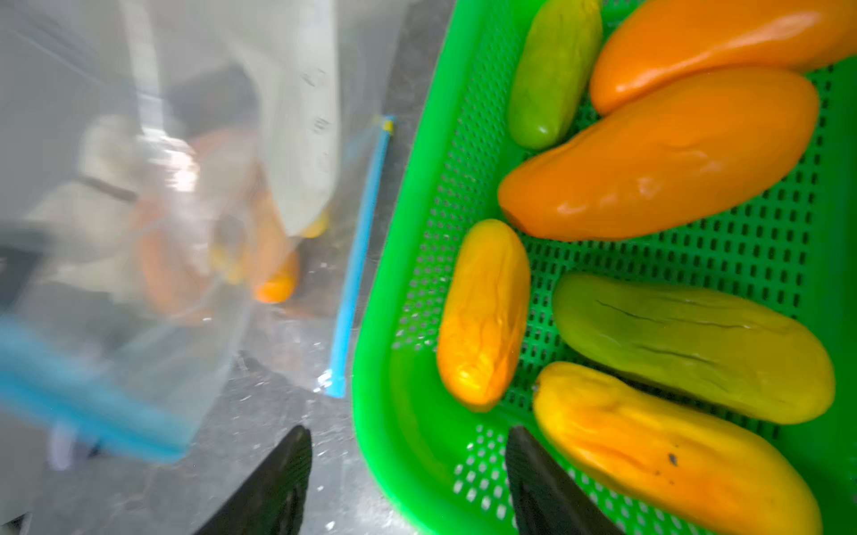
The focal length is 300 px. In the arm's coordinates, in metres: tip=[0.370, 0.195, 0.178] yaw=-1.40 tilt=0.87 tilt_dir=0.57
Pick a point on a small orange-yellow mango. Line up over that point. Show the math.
Small orange-yellow mango: pixel (483, 314)
Going straight down, the gripper lands at: (486, 407)
Offset right in the picture ≈ 0.005 m
Offset up in the picture ≈ 0.052 m
Picture right, in the arm's axes = (cos(yaw), sin(yaw)) = (cos(-1.40), sin(-1.40)) = (0.170, -0.985)
Picture up, in the arm's axes = (-sin(yaw), cos(yaw)) = (0.985, 0.170)
Move = offset right * picture right + offset up * picture up = 0.005 * (0.170, -0.985) + 0.052 * (0.985, 0.170) = (0.052, 0.004) m
New position = tip + move = (0.370, 0.195) + (0.052, 0.004) = (0.422, 0.199) m
Length of the move = sqrt(0.052^2 + 0.004^2) = 0.052 m
Lined up already (within 0.02 m)? 0.052 >= 0.02, so no
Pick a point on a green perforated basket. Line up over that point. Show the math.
Green perforated basket: pixel (385, 278)
Going straight down, the gripper lands at: (486, 407)
Offset right in the picture ≈ -0.042 m
Offset up in the picture ≈ 0.068 m
Picture right, in the arm's axes = (cos(yaw), sin(yaw)) = (cos(-1.40), sin(-1.40)) = (0.170, -0.985)
Picture up, in the arm's axes = (-sin(yaw), cos(yaw)) = (0.985, 0.170)
Move = offset right * picture right + offset up * picture up = -0.042 * (0.170, -0.985) + 0.068 * (0.985, 0.170) = (0.060, 0.053) m
New position = tip + move = (0.370, 0.195) + (0.060, 0.053) = (0.430, 0.248) m
Length of the move = sqrt(0.060^2 + 0.053^2) = 0.080 m
Lined up already (within 0.02 m)? 0.080 >= 0.02, so no
